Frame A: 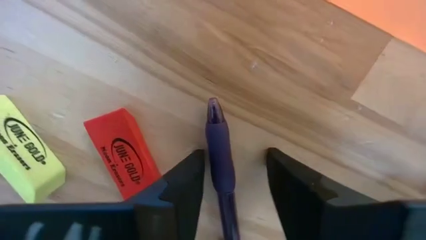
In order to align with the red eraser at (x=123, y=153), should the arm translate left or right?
Left

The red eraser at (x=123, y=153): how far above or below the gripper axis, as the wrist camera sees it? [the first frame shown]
1.0 cm up

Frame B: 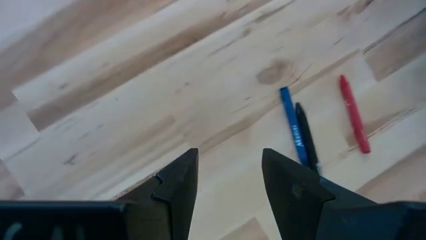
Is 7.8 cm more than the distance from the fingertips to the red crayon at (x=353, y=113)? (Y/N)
N

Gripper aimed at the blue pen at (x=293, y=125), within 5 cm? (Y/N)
N

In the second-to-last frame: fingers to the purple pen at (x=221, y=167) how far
1.7 cm

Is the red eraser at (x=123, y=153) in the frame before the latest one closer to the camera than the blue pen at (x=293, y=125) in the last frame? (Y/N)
Y

